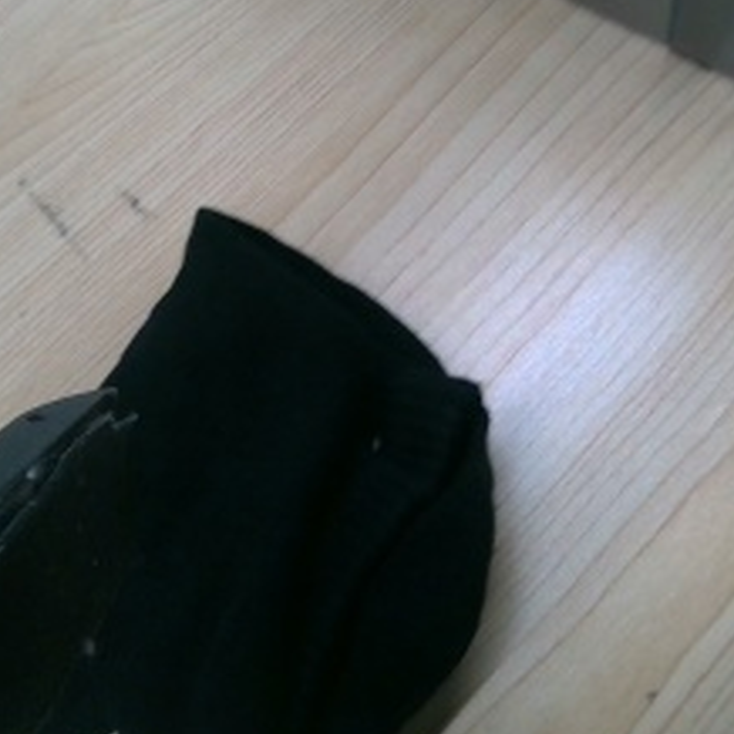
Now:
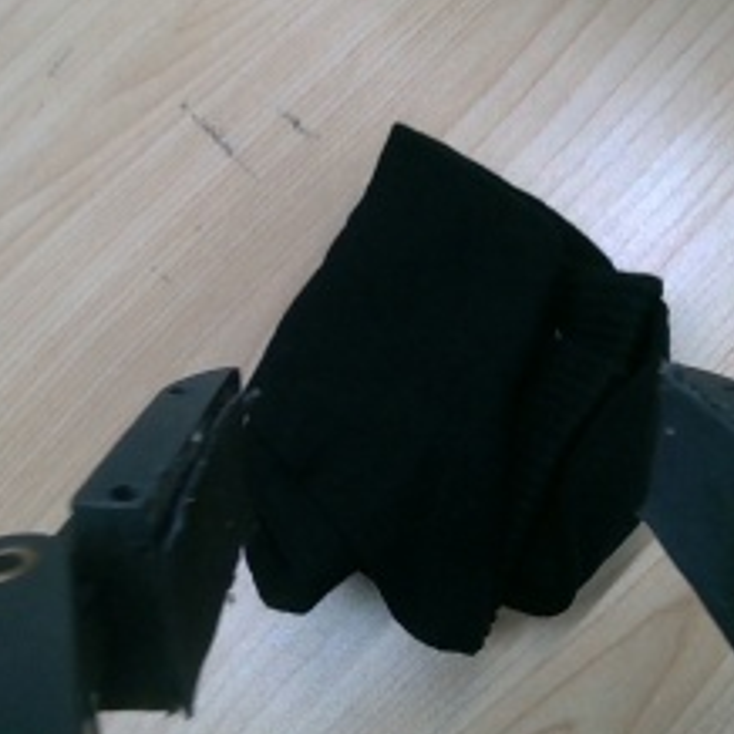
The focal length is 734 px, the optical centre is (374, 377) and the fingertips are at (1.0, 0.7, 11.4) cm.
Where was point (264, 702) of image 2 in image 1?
out of view
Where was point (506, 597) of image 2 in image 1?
out of view
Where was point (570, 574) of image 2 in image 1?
out of view
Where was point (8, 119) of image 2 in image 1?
out of view
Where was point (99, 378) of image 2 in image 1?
out of view
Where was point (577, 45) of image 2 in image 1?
[427, 124]
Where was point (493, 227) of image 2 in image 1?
[298, 319]
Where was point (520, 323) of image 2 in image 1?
[330, 432]
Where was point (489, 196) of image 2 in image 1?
[298, 285]
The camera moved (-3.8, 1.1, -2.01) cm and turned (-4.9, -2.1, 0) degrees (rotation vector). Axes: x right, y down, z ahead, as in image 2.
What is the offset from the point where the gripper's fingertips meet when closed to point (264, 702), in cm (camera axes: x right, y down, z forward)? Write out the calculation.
Same point in image 1: out of view, so can't triangulate
Depth ≈ 19.9 cm
Right of the camera = (x − centre x) × depth ÷ focal length = (264 − 374) × 19.9 ÷ 734 = -3.0 cm
Down from the camera = (y − centre y) × depth ÷ focal length = (702 − 377) × 19.9 ÷ 734 = 8.8 cm
Offset = (right, down, depth) − fingertips = (-3.0, 8.8, 19.9) − (1.0, 0.7, 11.4) = (-4.0, 8.1, 8.5) cm
Would the fingertips close on that exact spot? no
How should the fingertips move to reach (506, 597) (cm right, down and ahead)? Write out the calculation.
Same point in image 1: out of view, so can't triangulate
Depth ≈ 17.1 cm
Right of the camera = (x − centre x) × depth ÷ focal length = (506 − 374) × 17.1 ÷ 734 = 3.1 cm
Down from the camera = (y − centre y) × depth ÷ focal length = (597 − 377) × 17.1 ÷ 734 = 5.1 cm
Offset = (right, down, depth) − fingertips = (3.1, 5.1, 17.1) − (1.0, 0.7, 11.4) = (2.1, 4.4, 5.7) cm
Would the fingertips close on that exact spot? no
